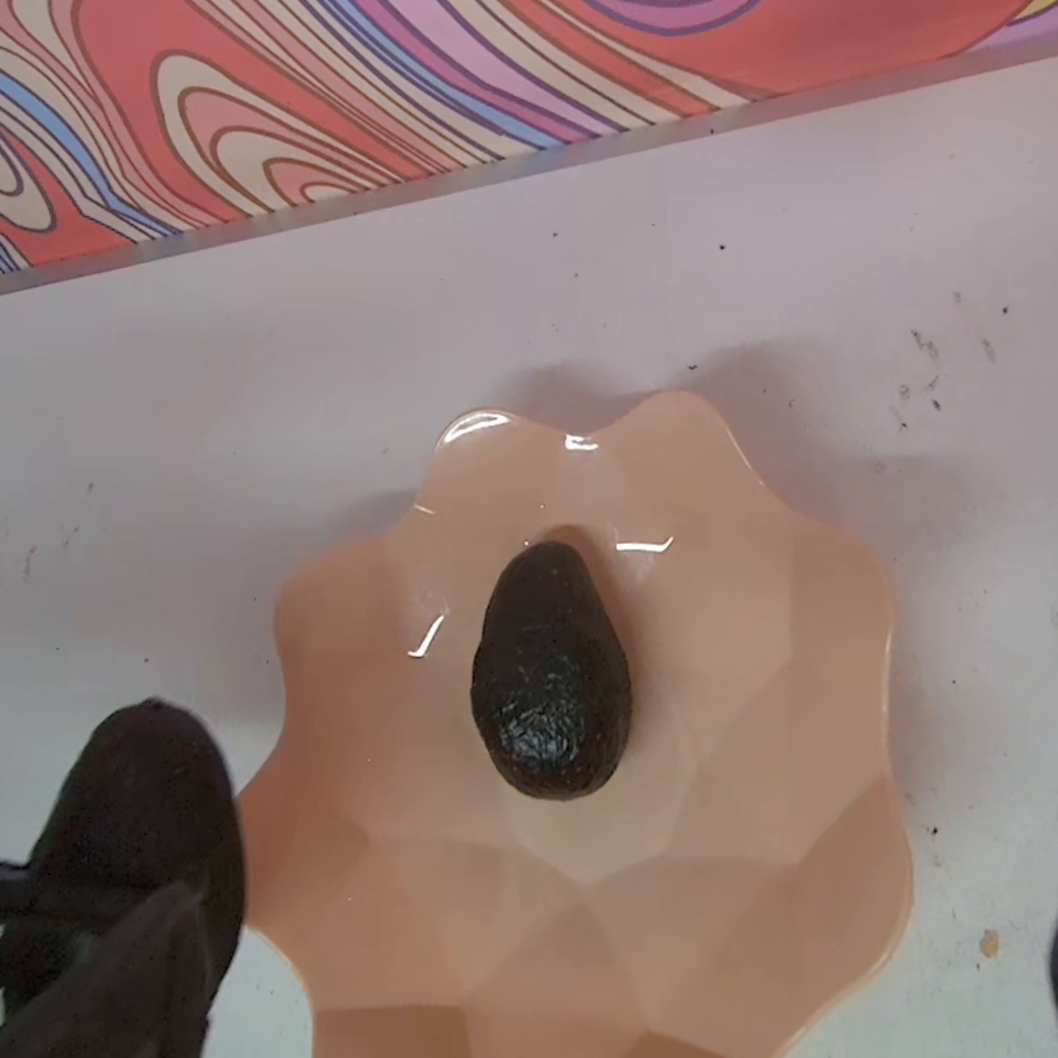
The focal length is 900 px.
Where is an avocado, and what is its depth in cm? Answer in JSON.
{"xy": [546, 668], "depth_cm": 32.3}
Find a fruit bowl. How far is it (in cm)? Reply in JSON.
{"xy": [564, 968], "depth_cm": 31.6}
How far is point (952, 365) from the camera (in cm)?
39.9
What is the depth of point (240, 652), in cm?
43.8
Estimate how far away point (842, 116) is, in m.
0.486
